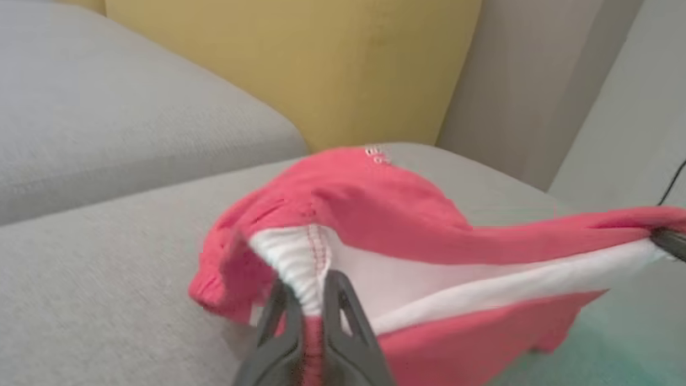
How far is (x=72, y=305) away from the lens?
21.9 centimetres

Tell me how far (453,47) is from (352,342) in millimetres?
801

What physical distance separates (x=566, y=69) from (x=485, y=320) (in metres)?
0.746

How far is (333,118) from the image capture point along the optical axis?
0.727 meters

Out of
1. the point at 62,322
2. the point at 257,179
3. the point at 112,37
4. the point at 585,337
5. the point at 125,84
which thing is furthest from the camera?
the point at 112,37

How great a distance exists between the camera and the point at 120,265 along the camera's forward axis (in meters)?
0.257

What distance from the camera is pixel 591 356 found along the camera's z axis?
0.285 m

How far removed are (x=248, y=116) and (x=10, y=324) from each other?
50.1cm

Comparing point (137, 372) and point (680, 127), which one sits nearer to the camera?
point (137, 372)

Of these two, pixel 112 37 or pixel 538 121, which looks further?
pixel 112 37

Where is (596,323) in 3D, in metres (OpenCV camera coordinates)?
(0.196, 0.101, 0.319)

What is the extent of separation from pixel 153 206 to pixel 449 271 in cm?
27.6

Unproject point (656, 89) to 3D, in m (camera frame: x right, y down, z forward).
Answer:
(0.620, -0.202, 0.875)

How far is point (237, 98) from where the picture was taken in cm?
71.7

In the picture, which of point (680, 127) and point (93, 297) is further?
point (680, 127)

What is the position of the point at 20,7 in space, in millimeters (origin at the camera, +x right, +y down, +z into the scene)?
(-794, -462, 997)

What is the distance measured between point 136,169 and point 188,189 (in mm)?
156

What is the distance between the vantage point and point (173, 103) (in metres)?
0.611

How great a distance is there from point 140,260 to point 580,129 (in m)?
0.996

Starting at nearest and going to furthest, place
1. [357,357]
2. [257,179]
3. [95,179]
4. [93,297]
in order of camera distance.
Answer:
1. [357,357]
2. [93,297]
3. [257,179]
4. [95,179]

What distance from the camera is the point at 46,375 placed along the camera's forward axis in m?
0.176

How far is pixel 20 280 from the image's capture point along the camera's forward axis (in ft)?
0.761

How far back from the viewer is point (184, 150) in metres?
0.541
